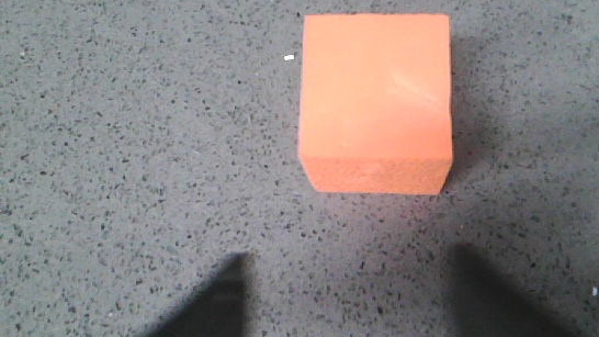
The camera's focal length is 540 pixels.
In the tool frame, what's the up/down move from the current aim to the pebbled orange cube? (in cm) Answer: 2.2cm up
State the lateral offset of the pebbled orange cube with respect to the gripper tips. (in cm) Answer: 0.8cm right
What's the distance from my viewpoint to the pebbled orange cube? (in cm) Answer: 21.5cm
